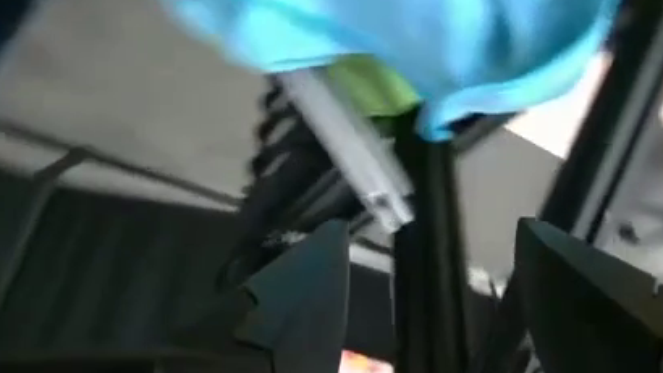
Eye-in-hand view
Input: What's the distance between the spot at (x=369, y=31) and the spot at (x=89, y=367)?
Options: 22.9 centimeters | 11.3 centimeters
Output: 22.9 centimeters
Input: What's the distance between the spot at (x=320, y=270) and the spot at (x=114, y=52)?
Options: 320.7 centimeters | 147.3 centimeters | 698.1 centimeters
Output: 147.3 centimeters
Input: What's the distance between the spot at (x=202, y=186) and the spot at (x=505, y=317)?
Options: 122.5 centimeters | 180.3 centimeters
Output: 180.3 centimeters
